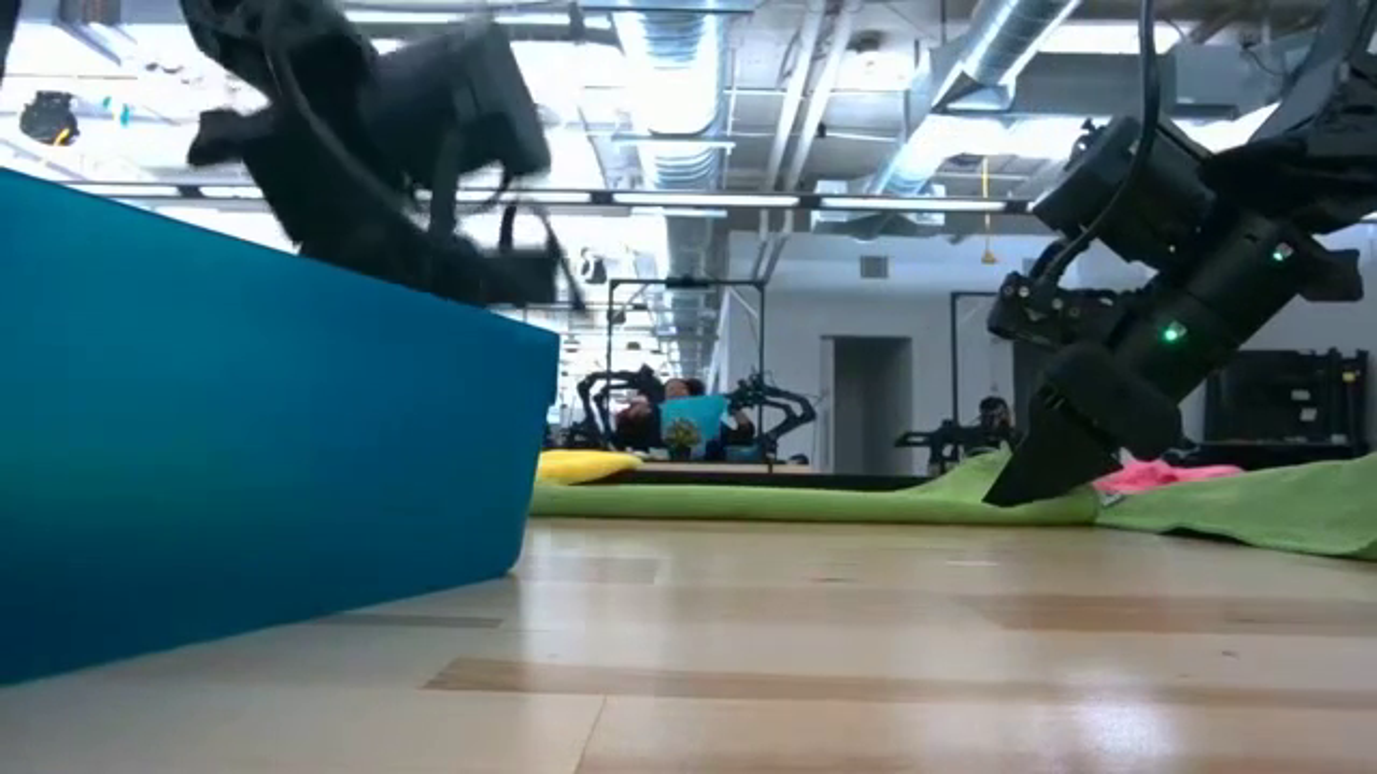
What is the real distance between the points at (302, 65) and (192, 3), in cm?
5.4
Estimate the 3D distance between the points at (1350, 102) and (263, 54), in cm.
52.2
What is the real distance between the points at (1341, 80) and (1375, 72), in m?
0.03
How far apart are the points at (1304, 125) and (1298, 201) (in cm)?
4.1
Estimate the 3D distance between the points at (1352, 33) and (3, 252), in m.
0.75
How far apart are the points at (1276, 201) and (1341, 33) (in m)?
0.10
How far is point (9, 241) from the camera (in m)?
0.40
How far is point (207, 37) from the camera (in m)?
0.31
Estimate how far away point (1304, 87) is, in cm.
39.2
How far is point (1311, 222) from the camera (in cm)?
36.5
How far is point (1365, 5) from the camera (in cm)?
37.2
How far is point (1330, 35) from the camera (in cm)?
39.0
